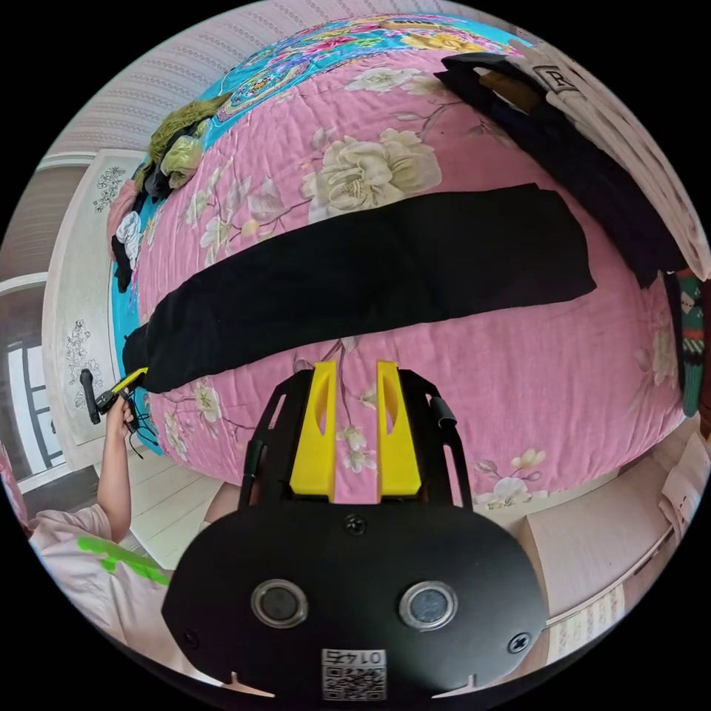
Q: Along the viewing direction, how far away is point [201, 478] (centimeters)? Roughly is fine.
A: 114cm.
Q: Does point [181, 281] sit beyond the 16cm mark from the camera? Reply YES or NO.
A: YES.
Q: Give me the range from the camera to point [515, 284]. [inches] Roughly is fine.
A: Estimated at 6in.
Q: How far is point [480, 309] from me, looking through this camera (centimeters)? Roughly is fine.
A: That's 17cm.
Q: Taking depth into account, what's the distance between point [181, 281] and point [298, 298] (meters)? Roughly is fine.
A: My estimate is 0.34m.
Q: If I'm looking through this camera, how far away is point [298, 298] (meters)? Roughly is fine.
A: Depth: 0.23m.
